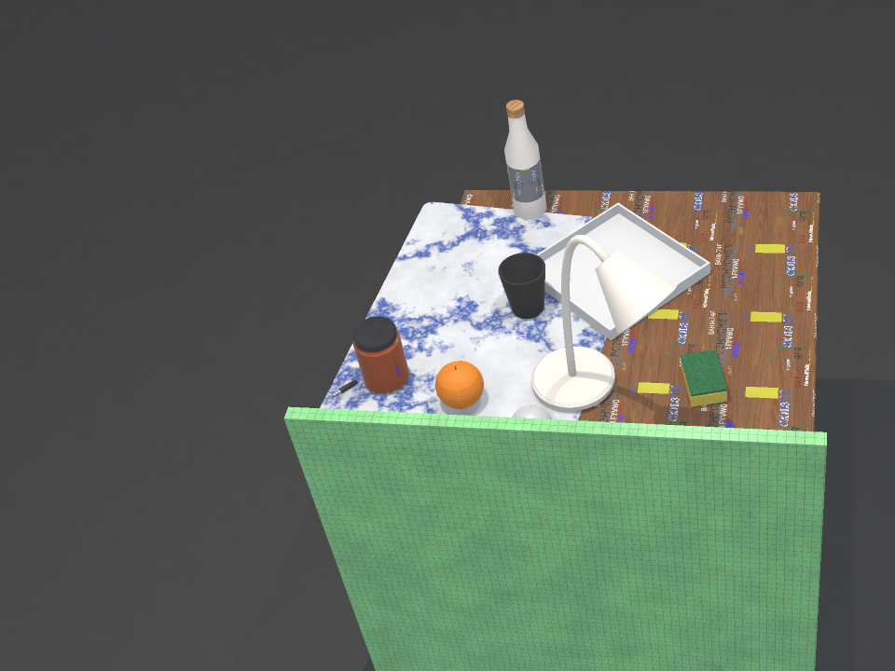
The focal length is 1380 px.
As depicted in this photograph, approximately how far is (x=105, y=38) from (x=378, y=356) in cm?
269.1

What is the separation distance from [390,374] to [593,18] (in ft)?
7.244

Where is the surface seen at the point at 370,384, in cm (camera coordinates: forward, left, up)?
(222.8, 12.4, -7.9)

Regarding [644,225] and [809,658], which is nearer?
[809,658]

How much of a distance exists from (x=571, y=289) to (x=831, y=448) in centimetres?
82.1

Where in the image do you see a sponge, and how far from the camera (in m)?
(704, 377), 2.117 m

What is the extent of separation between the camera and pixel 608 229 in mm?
2433

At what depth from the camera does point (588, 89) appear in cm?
385.1

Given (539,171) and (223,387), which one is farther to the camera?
(223,387)

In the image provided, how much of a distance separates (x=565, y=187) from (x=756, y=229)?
1221 millimetres

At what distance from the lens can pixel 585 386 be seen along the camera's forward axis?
2158 millimetres

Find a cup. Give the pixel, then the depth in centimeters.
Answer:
(524, 283), 224.1 centimeters

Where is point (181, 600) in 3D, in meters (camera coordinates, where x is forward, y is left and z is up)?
(2.821, 0.545, -0.543)

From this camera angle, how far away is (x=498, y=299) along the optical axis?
2.355m

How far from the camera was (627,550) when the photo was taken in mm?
1806

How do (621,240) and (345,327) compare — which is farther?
(345,327)

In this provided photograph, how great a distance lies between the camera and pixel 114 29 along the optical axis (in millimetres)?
4499

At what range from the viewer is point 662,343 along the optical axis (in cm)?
222.4

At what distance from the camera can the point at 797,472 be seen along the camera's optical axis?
1628 mm
